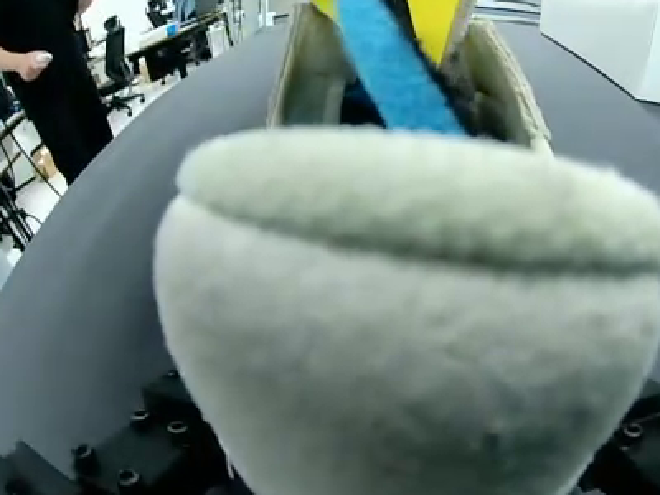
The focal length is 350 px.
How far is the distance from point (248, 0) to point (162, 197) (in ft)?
6.588

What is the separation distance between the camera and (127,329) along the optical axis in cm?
16.6

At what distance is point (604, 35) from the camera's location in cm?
29.9

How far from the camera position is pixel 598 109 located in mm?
255

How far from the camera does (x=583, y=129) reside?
0.755 feet

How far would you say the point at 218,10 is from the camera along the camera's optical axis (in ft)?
5.989

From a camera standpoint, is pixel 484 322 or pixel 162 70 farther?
pixel 162 70

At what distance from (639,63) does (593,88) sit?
0.076 m

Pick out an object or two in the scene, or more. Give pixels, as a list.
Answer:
- insole (385,51)

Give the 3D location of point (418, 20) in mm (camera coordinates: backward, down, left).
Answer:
(-82, -66, -22)

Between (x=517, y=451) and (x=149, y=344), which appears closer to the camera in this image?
(x=517, y=451)

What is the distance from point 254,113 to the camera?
333 millimetres

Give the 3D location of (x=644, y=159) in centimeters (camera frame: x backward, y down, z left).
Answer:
(-19.1, -7.3, -25.4)

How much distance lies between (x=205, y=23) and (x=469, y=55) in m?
2.187

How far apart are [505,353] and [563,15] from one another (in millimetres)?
665

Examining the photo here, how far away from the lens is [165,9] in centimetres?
325.8

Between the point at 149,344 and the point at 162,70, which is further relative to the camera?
the point at 162,70

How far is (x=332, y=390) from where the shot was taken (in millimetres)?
39
